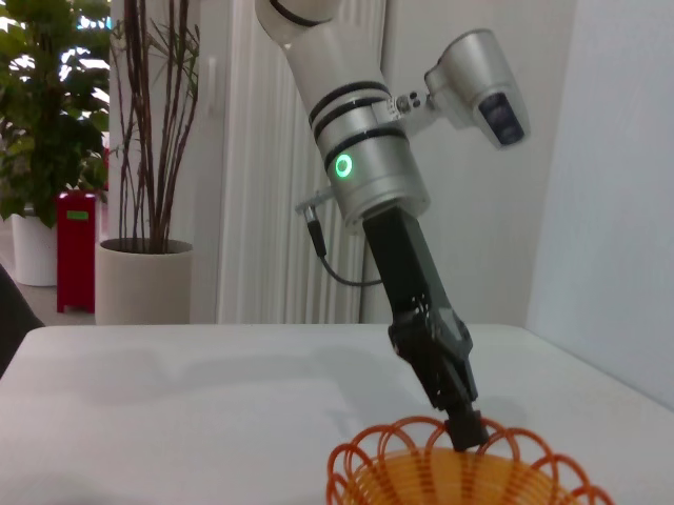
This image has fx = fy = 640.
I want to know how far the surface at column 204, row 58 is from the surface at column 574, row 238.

around 4.5 feet

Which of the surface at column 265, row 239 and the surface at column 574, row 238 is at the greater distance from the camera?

the surface at column 265, row 239

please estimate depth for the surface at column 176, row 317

around 6.9 feet

